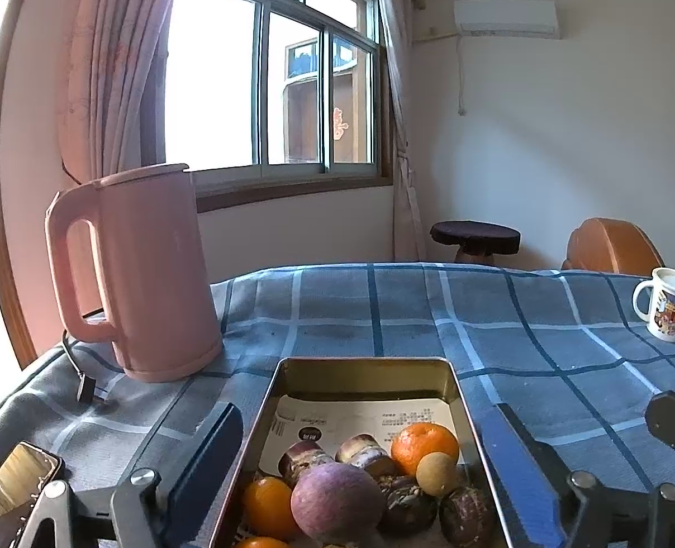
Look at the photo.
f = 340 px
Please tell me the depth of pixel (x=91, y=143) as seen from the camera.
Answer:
Approx. 69.3 centimetres.
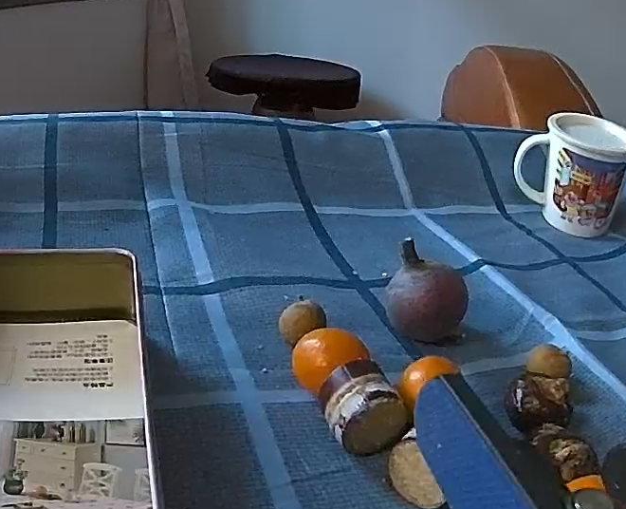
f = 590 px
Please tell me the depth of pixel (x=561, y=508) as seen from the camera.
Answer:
Approx. 7.9 centimetres.
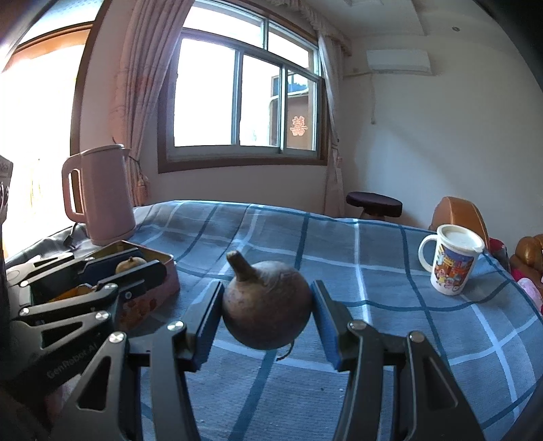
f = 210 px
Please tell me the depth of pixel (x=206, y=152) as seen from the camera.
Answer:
Approx. 132.3 centimetres.
